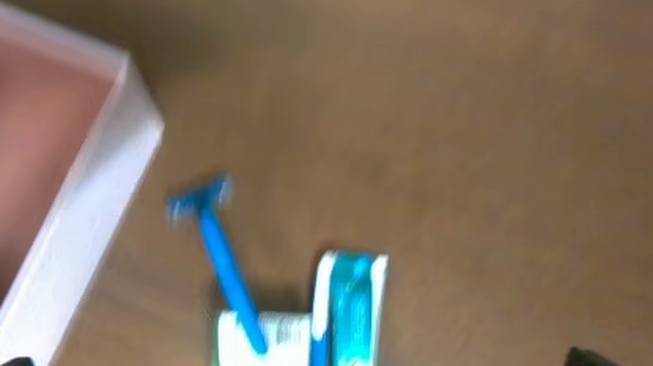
- Does the point at (x=301, y=314) sit beyond the 50 cm mark from the camera? (yes/no)
- no
- Any idea how far the point at (x=642, y=324) is from the point at (x=186, y=324)?
- Estimated: 29.0 cm.
- ok so the point at (x=425, y=11) and the point at (x=186, y=324), which one is further away from the camera in this shot
- The farther one is the point at (x=425, y=11).
- Find the distance between the point at (x=73, y=143) and the camera.
- About 32.1 cm from the camera.
- Please tell me the depth of the point at (x=192, y=27) as seen from the camera.
- It's about 35.4 cm away.
